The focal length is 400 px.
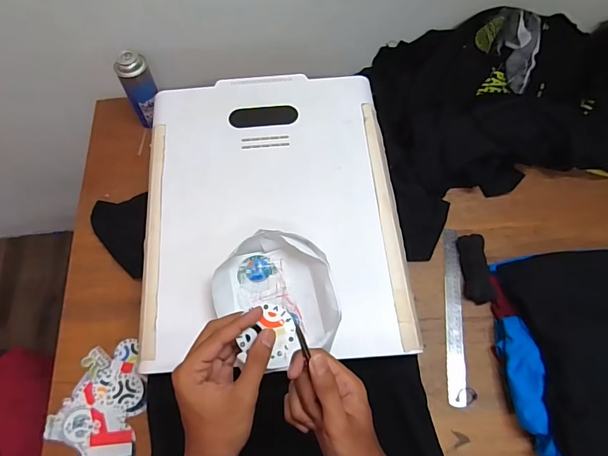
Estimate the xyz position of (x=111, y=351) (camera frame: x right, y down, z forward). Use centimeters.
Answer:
(-35.3, 22.7, 71.8)

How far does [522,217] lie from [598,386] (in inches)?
13.16

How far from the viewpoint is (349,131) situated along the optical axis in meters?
0.70

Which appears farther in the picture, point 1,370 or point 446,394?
point 1,370

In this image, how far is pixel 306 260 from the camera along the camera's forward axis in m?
0.60

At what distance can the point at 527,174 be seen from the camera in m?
0.88

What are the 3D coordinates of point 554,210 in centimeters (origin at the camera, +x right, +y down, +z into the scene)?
(50.4, -3.5, 85.4)

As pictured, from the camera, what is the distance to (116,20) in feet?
2.66

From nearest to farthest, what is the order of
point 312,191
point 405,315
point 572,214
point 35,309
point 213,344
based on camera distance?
point 213,344 → point 405,315 → point 312,191 → point 572,214 → point 35,309

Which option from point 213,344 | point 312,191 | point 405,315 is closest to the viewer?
point 213,344

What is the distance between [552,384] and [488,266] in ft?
0.70

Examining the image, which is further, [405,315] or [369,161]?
[369,161]

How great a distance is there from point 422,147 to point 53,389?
0.81 metres

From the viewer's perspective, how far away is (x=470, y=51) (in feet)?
2.81

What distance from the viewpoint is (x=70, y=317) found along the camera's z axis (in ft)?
2.32

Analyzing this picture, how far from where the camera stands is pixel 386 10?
90.3 cm

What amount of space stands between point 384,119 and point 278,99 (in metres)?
0.25

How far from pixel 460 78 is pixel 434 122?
12.3cm

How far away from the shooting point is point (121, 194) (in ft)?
2.75

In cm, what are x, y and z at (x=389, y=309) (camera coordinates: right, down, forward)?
(12.1, 11.7, 58.9)

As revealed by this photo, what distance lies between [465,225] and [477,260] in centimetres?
8.9

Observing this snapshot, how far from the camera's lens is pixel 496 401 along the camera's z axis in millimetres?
698

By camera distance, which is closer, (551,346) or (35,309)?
(551,346)
